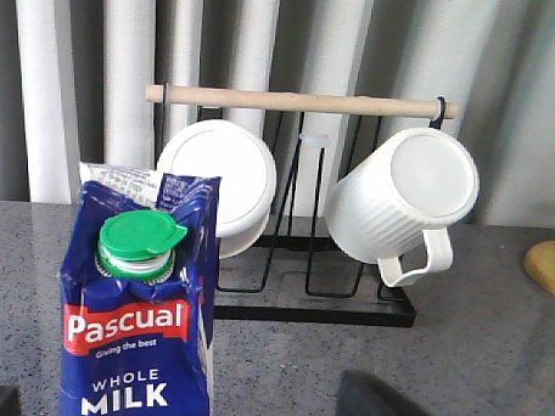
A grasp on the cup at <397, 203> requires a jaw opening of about 115 mm.
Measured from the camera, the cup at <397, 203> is 416 mm away.
